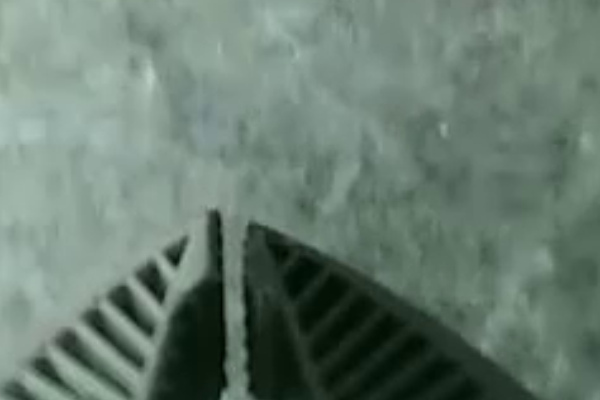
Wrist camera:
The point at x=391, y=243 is 0.0 inches above the work surface.
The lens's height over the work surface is 6.2 inches.
